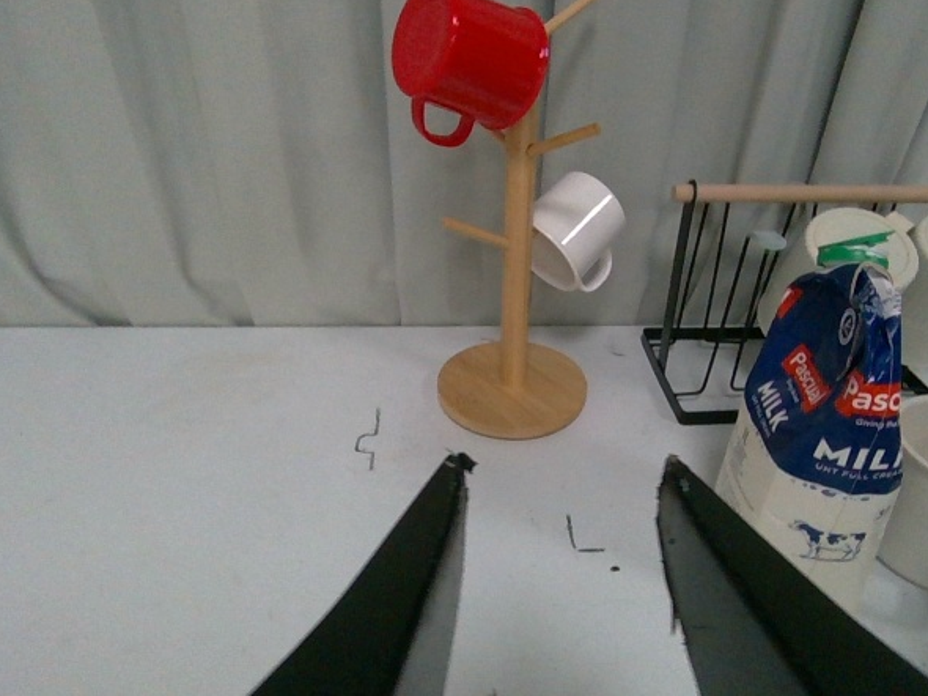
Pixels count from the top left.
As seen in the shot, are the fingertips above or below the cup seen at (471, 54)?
The fingertips appear below the cup seen at (471, 54) in the shot.
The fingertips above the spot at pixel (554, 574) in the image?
Yes.
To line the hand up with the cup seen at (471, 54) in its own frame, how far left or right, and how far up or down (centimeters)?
It's 2.1 cm left and 2.8 cm up.
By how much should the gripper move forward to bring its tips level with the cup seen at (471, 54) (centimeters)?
I'd say 28.8 cm.
